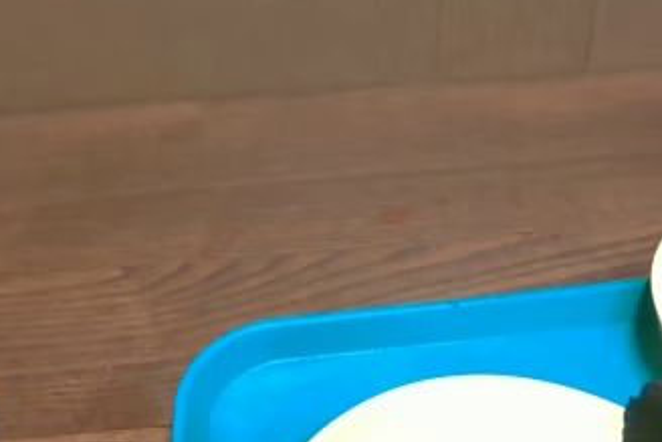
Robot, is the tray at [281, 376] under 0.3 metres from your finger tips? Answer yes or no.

yes

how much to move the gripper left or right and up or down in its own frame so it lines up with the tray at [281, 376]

left 0.013 metres / down 0.153 metres

